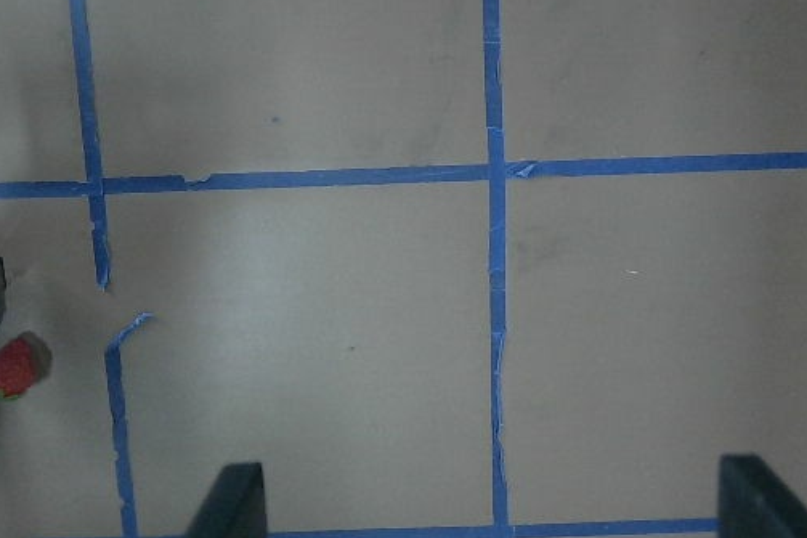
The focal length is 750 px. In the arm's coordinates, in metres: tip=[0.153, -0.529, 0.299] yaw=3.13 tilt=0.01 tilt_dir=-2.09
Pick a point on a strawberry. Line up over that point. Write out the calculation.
Strawberry: pixel (5, 374)
Where the gripper would land: (452, 257)
Gap right in the picture ≈ -0.269 m
Gap up in the picture ≈ -0.062 m
Picture right, in the arm's axes = (cos(yaw), sin(yaw)) = (cos(3.13), sin(3.13)) = (-1.000, 0.012)
Picture up, in the arm's axes = (-sin(yaw), cos(yaw)) = (-0.012, -1.000)
Move = gap right * picture right + gap up * picture up = -0.269 * (-1.000, 0.012) + (-0.062) * (-0.012, -1.000) = (0.270, 0.059) m
Target = tip + move = (0.153, -0.529) + (0.270, 0.059) = (0.423, -0.470) m
Length of the move = sqrt(0.270^2 + 0.059^2) = 0.276 m
Lined up before the move (within 0.02 m)? 0.276 >= 0.02, so no
